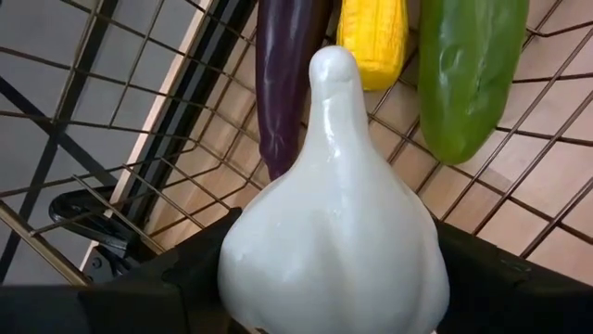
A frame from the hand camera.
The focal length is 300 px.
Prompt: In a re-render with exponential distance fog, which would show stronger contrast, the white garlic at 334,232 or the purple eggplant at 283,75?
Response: the white garlic

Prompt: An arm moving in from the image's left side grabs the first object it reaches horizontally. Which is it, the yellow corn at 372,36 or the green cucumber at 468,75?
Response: the yellow corn

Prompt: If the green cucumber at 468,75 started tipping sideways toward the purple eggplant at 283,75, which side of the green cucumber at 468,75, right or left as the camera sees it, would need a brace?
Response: left

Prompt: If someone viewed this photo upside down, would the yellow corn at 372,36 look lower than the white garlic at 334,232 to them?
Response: yes

